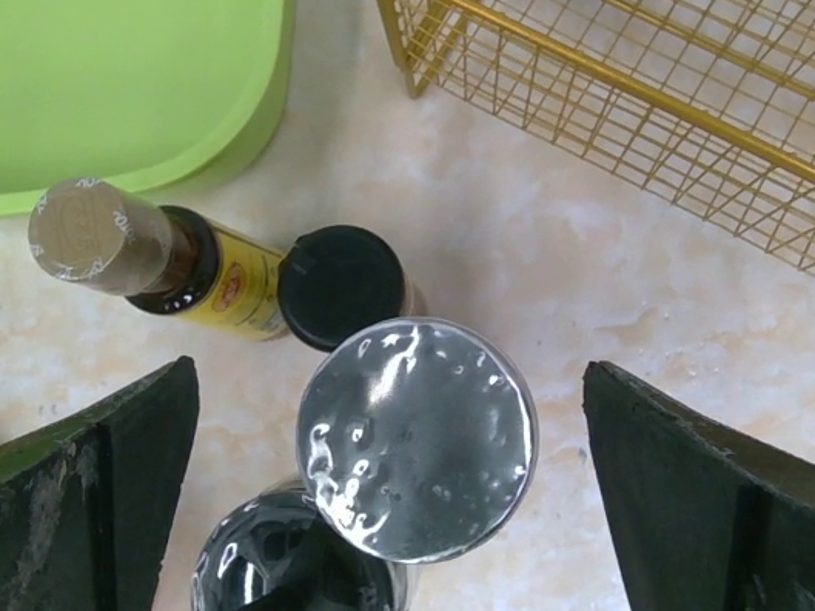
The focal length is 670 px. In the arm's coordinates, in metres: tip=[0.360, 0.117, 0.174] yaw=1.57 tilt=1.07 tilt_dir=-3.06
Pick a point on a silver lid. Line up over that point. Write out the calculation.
Silver lid: at (418, 424)
Spot straight below the gripper: (395, 377)
Error right in the image ≈ 0.005 m
Error up in the image ≈ -0.011 m
Image right, in the arm's axes = (cos(yaw), sin(yaw)) = (cos(1.57), sin(1.57)) = (0.001, 1.000)
Image up, in the arm's axes = (-sin(yaw), cos(yaw)) = (-1.000, 0.001)
Move = error right · image right + error up · image up = 0.005 · (0.001, 1.000) + (-0.011) · (-1.000, 0.001) = (0.011, 0.005) m
Target = tip + move = (0.360, 0.117) + (0.011, 0.005) = (0.371, 0.122) m
Length of the move = √(0.011² + 0.005²) = 0.012 m
Already lined up (within 0.02 m)? 0.012 < 0.02, so yes
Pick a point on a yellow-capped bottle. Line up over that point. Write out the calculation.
Yellow-capped bottle: at (150, 254)
Spot straight below the gripper: (395, 377)
Error right in the image ≈ -0.069 m
Error up in the image ≈ 0.034 m
Image right, in the arm's axes = (cos(yaw), sin(yaw)) = (cos(1.57), sin(1.57)) = (0.001, 1.000)
Image up, in the arm's axes = (-sin(yaw), cos(yaw)) = (-1.000, 0.001)
Move = error right · image right + error up · image up = -0.069 · (0.001, 1.000) + 0.034 · (-1.000, 0.001) = (-0.034, -0.069) m
Target = tip + move = (0.360, 0.117) + (-0.034, -0.069) = (0.326, 0.048) m
Length of the move = √((-0.034)² + (-0.069)²) = 0.077 m
Already lined up (within 0.02 m)? 0.077 ≥ 0.02, so no
